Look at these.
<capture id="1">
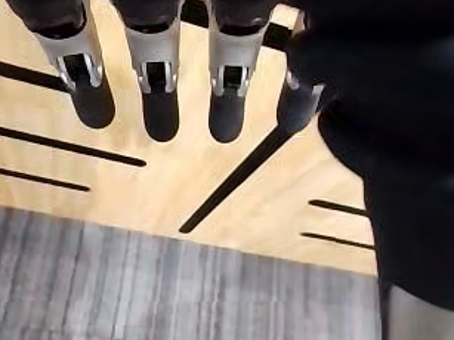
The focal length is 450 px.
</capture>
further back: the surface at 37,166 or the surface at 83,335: surface at 83,335
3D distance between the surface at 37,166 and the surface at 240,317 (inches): 15.6
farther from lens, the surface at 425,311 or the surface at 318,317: surface at 318,317
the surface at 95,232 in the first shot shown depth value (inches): 27.1
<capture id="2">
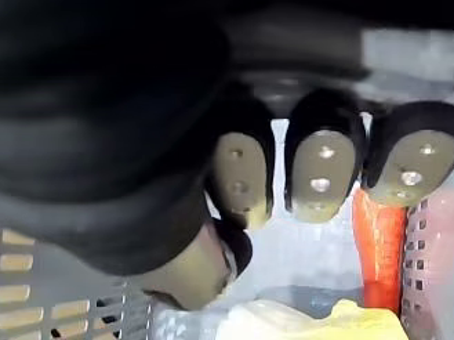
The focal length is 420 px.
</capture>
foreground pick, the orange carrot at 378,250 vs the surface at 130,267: surface at 130,267
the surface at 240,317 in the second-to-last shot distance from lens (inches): 28.2
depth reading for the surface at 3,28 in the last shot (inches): 1.8
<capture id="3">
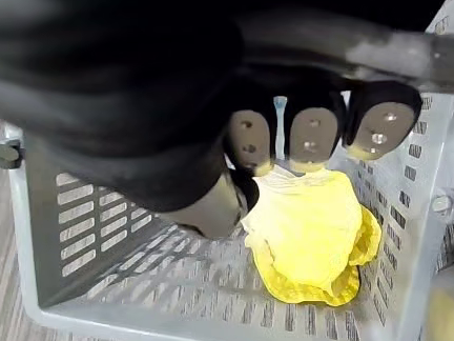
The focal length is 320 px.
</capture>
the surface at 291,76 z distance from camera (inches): 3.0
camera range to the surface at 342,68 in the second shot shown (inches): 2.8
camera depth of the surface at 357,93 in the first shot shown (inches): 2.7
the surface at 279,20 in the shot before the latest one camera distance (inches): 2.6
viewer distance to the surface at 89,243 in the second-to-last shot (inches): 2.7
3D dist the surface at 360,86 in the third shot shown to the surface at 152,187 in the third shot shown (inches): 2.1
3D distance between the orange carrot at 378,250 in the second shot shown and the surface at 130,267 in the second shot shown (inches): 10.4
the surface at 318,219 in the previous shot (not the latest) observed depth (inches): 4.1
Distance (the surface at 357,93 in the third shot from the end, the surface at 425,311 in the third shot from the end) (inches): 1.6
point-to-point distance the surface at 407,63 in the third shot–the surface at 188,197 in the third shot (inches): 2.2
